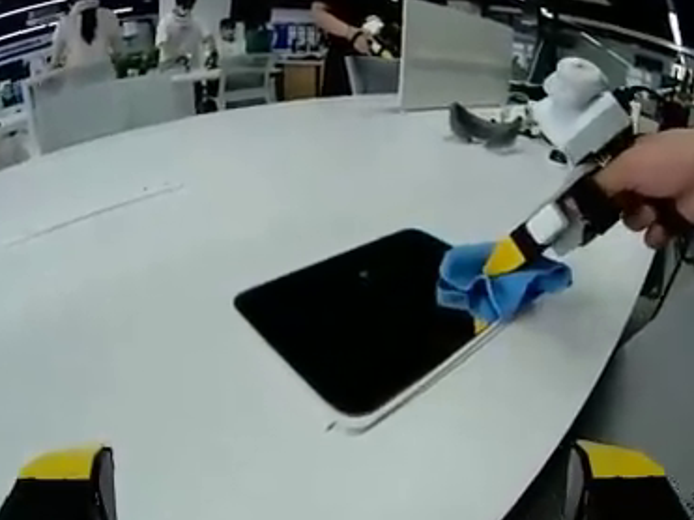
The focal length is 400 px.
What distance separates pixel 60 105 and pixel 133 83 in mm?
243

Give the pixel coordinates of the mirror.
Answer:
(367, 315)

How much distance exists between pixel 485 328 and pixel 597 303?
0.519 feet

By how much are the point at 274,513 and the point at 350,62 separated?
171.0cm

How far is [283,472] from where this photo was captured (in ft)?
0.665

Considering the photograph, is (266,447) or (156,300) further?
(156,300)

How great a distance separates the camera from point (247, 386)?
0.258m

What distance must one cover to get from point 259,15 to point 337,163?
4.039 m

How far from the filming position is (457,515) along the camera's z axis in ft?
0.591

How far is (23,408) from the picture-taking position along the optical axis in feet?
0.692

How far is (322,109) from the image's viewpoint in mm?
1159

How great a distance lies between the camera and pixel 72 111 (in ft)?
3.013

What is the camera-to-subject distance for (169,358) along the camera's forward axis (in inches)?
10.83

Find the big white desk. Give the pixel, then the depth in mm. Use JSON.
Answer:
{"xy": [60, 315], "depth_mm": 309}

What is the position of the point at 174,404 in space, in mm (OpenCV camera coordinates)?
(-117, 96, 238)

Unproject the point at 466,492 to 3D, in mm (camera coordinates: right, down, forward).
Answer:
(70, 132, 192)

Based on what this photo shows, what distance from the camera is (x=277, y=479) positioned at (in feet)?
0.649

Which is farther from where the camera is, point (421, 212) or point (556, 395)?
point (421, 212)

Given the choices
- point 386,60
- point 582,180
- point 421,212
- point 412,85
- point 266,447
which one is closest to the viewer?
point 266,447
